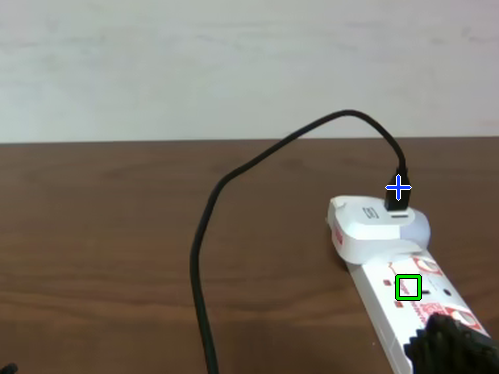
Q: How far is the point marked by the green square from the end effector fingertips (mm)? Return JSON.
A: {"value_mm": 268}
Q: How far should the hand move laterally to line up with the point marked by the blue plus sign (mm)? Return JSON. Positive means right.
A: {"right_mm": 158}
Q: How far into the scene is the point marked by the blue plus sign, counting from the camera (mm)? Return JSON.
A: {"value_mm": 333}
